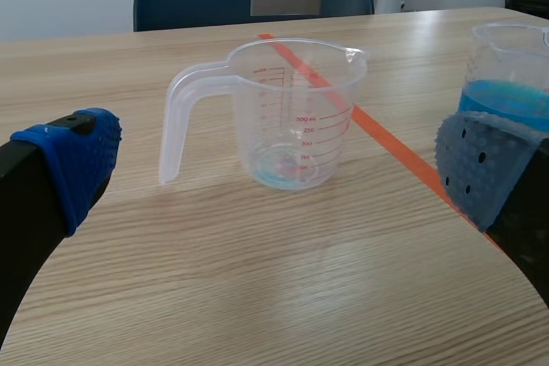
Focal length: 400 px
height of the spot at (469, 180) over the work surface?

12.3 cm

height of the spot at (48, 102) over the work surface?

0.0 cm

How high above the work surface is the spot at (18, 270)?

11.9 cm

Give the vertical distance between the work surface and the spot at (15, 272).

11.9 cm

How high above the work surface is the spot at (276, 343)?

0.0 cm

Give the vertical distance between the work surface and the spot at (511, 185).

13.0 cm

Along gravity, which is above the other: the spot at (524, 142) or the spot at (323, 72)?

the spot at (524, 142)

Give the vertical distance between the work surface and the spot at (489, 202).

12.2 cm

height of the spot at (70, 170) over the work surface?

12.7 cm

